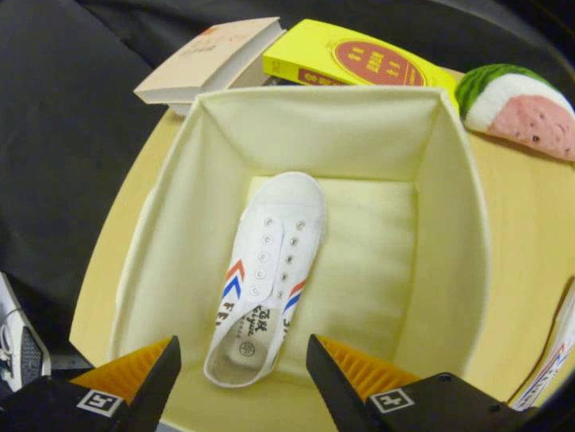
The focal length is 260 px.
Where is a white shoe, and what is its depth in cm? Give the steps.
Position in the image: (283, 223)
Opposite edges: (228, 268), (301, 292)
Size in the image = sqrt((301 - 228)^2 + (292 - 268)^2) = 77 px
Physical size ≈ 8.0 cm
Distance from the camera = focal length * physical size / size in the image = 260 * 8.0 / 77 = 27.0 cm
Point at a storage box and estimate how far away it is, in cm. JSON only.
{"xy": [395, 296], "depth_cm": 22.4}
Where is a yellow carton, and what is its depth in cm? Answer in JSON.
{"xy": [321, 54], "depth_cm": 24.7}
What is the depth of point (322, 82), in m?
0.26
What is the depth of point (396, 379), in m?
0.08
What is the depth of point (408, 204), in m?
0.25
